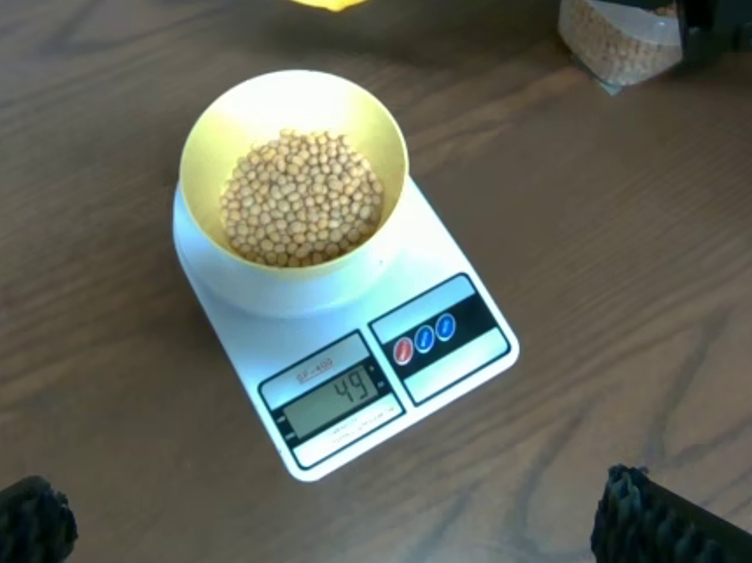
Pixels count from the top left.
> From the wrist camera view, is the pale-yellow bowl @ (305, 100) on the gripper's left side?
Yes
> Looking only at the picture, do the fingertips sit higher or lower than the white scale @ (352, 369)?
Lower
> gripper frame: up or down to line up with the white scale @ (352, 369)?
Down
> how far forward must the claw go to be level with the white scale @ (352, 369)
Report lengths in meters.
0.208 m
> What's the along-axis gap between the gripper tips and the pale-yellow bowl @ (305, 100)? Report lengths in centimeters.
27.7 cm
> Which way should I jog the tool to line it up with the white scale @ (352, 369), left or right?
Right
